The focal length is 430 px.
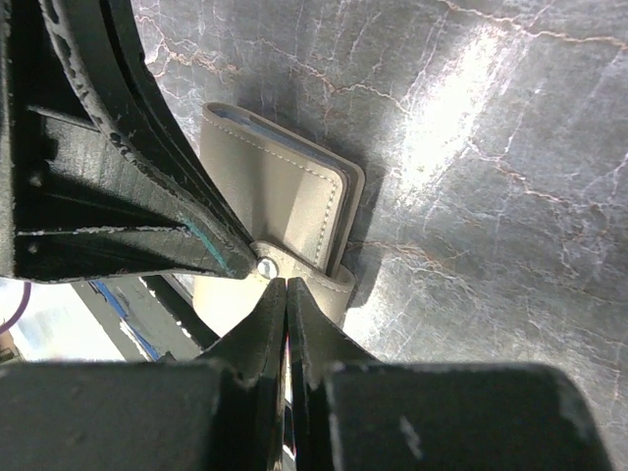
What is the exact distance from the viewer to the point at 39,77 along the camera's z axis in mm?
90

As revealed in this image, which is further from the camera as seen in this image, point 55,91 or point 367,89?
point 367,89

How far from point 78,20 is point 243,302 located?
5.05 inches

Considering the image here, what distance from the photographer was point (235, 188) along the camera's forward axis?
6.42 inches

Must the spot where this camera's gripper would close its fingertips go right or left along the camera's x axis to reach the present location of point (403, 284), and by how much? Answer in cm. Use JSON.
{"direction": "right", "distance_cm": 4.1}

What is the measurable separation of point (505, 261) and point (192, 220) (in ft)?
0.315

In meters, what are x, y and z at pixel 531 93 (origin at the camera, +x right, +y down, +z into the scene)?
(0.054, -0.035, 0.107)

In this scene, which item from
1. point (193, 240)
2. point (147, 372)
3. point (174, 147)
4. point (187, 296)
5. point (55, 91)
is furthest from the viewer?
point (187, 296)

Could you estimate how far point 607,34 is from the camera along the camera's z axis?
9.5cm

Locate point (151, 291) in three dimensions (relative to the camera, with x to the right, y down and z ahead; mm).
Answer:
(-116, 40, 297)

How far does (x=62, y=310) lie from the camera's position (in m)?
0.476

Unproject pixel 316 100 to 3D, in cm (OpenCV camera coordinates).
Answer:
(0.1, -4.8, 15.1)

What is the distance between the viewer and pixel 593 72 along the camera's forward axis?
0.098 m

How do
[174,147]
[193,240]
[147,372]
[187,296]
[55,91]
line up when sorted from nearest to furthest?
1. [147,372]
2. [55,91]
3. [174,147]
4. [193,240]
5. [187,296]

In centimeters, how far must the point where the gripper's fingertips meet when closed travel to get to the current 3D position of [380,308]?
3.7

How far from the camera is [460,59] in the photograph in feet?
0.379

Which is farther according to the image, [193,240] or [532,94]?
[193,240]

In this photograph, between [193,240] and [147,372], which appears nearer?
[147,372]

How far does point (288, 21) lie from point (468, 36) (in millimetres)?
65

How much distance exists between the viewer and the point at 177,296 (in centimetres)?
28.6

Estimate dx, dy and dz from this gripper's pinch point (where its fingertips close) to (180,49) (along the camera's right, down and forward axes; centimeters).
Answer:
(-5.3, -10.4, 4.3)

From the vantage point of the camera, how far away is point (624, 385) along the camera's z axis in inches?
4.50

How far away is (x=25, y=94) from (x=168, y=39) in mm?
124

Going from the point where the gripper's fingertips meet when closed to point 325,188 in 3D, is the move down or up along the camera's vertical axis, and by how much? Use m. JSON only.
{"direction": "up", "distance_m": 0.033}

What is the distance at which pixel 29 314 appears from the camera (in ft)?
2.011

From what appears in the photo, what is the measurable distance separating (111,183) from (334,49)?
0.270ft
